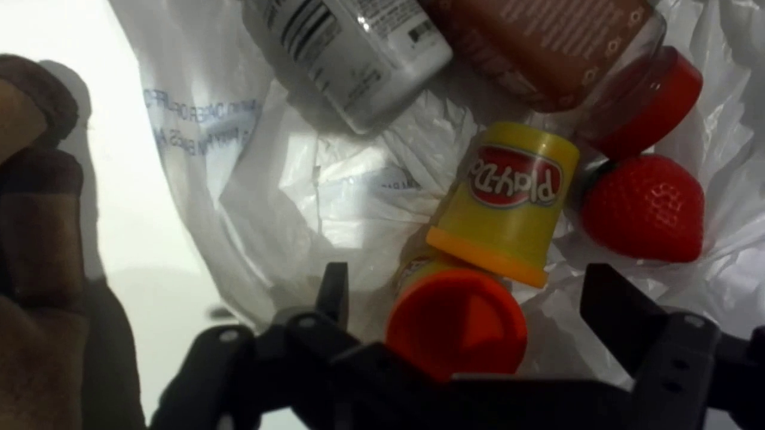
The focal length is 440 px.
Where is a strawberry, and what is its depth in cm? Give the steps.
Location: (646, 208)
Opposite edges: (638, 258), (649, 155)
Span in the image = √((649 − 638)² + (258 − 155)²) = 104 px
Real span ≈ 4.2 cm
Depth = focal length × real span / span in the image = 440 × 4.2 / 104 = 17.8 cm
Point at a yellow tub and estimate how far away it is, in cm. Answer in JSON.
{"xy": [508, 203], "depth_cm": 16.3}
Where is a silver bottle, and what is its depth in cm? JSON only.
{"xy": [353, 60], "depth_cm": 14.2}
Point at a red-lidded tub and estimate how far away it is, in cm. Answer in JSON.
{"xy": [456, 326], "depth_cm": 15.9}
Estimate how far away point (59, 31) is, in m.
0.179
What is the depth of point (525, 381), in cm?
9.6
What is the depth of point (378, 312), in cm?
20.4
